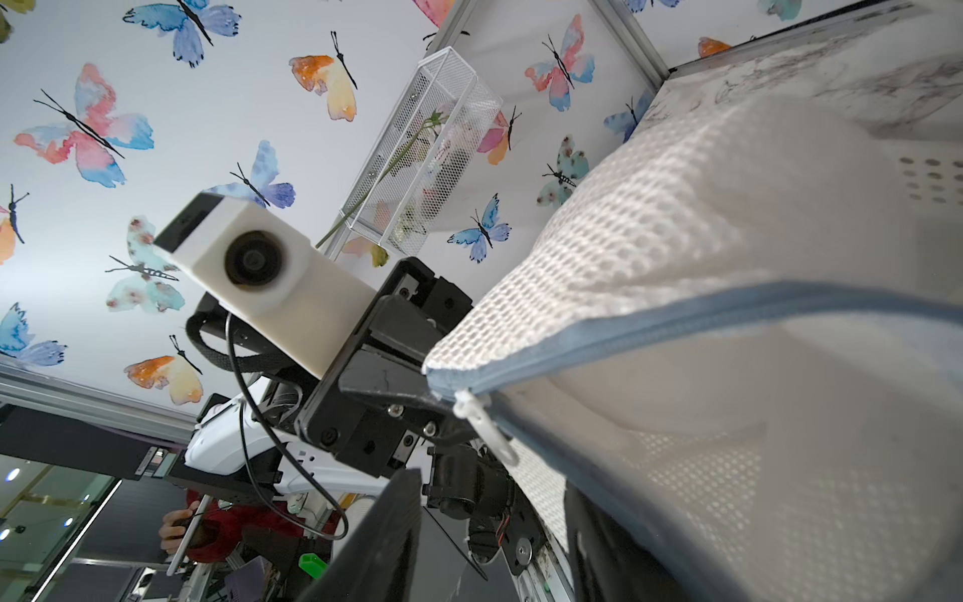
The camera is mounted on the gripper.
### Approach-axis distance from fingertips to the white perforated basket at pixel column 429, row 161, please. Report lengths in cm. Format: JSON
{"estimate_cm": 44.0}

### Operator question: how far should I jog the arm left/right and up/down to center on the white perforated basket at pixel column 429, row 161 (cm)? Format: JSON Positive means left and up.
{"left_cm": 8.1, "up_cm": 3.7}

